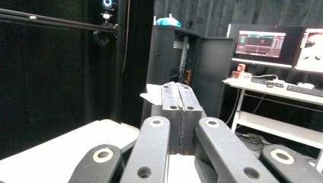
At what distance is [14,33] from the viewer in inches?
39.41

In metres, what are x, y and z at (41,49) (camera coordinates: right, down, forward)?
(-0.823, -0.290, 1.130)

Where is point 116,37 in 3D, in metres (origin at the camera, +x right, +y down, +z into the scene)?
(-0.399, -0.475, 1.463)

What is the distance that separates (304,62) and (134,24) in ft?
4.796

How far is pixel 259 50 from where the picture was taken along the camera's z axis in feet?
5.028

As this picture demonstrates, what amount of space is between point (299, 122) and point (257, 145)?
0.455 metres

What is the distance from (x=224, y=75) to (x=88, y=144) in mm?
1365

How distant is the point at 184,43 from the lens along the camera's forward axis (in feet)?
6.640

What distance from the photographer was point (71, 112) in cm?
140.3

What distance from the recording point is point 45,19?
1.009 metres

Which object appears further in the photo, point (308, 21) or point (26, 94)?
point (308, 21)

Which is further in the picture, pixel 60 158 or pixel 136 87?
pixel 136 87

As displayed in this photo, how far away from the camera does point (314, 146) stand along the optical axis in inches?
53.25

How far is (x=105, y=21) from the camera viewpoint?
1381 mm

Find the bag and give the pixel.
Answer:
[151, 98]

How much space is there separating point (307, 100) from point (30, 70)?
1840 millimetres

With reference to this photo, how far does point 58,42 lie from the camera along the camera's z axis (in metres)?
1.200

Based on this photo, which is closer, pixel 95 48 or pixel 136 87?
pixel 95 48
